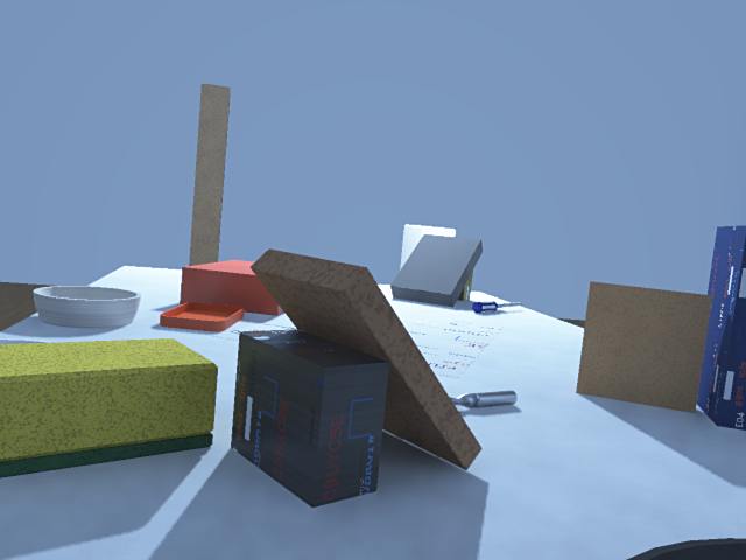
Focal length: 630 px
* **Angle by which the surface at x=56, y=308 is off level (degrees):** 78°
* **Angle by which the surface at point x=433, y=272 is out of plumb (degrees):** 53°
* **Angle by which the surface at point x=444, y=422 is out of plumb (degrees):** 0°
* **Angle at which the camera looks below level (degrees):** 5°
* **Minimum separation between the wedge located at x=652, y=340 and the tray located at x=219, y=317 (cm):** 29.8 cm
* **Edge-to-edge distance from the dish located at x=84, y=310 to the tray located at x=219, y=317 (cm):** 1.9 cm
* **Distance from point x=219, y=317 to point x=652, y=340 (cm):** 38.4 cm
